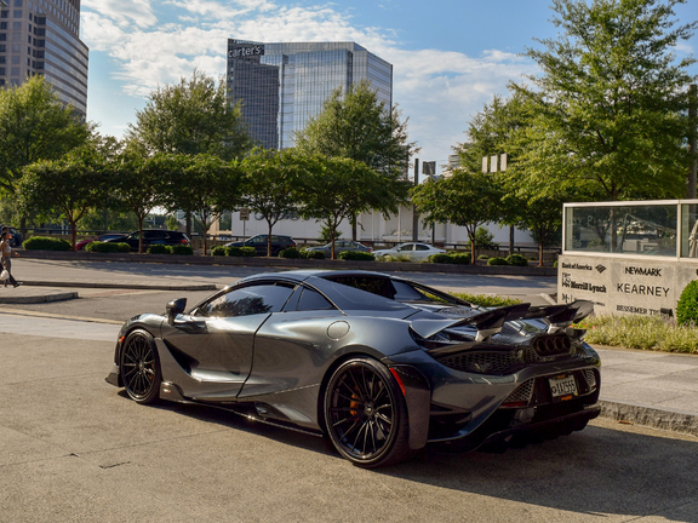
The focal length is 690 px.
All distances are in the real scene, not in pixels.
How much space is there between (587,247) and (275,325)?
11254 millimetres

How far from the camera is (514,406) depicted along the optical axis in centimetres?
438

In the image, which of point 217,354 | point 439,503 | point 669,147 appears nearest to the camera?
point 439,503

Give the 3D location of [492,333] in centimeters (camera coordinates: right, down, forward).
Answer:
(91, 46, 439)

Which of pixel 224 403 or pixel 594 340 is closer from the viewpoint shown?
pixel 224 403

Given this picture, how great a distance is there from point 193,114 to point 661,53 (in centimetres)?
3126

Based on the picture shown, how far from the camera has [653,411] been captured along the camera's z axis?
5.96m

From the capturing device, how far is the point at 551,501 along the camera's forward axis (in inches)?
162

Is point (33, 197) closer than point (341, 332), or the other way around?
point (341, 332)

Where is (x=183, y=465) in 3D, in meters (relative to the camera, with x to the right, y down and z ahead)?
(-1.12, 1.38, 4.65)

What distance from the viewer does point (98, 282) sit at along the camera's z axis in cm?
2102

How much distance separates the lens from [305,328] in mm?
5066

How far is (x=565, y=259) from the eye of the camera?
1552 centimetres

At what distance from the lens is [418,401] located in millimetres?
4311

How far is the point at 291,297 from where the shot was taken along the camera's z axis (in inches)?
214

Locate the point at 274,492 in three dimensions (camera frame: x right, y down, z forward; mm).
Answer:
(-452, 1400, 4178)

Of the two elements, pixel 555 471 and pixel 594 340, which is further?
pixel 594 340

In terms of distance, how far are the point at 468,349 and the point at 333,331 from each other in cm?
99

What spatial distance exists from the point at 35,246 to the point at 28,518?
35344 mm

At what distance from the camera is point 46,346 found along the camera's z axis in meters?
9.92

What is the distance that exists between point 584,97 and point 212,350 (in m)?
22.5

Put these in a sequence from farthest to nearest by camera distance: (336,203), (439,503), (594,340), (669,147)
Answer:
(336,203), (669,147), (594,340), (439,503)

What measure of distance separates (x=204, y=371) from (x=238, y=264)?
95.6 ft
